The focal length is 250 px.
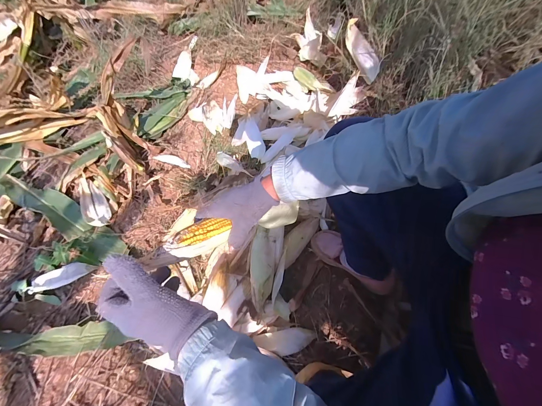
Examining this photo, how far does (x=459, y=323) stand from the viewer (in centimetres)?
28.9

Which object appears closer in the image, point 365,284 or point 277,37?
point 365,284

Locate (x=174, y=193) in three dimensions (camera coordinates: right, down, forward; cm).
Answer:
(-30.2, -2.8, 78.8)

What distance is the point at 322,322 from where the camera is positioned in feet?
2.14

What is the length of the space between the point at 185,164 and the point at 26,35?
970mm

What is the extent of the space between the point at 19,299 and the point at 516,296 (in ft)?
3.43

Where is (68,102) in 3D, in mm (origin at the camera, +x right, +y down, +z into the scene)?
(-725, -358, 898)

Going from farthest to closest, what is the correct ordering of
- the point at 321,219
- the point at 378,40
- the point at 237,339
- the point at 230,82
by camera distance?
the point at 230,82, the point at 378,40, the point at 321,219, the point at 237,339

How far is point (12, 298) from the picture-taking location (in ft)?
2.29

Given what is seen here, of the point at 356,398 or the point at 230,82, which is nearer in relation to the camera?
the point at 356,398

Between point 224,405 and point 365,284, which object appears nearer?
point 224,405

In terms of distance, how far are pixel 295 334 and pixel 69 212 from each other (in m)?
0.82

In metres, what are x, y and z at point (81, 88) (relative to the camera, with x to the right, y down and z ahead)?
(-0.792, -0.481, 1.051)

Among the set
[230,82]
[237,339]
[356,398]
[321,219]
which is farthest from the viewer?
[230,82]

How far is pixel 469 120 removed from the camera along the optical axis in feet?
0.76

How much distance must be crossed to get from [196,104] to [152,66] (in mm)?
291

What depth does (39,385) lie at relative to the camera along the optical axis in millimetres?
648

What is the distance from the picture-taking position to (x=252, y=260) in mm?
654

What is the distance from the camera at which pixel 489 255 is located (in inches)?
9.20

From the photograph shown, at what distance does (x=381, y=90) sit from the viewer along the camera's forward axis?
2.746ft

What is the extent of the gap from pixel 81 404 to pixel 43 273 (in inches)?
14.84

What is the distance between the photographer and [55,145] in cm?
92.4

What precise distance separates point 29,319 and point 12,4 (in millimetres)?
1860
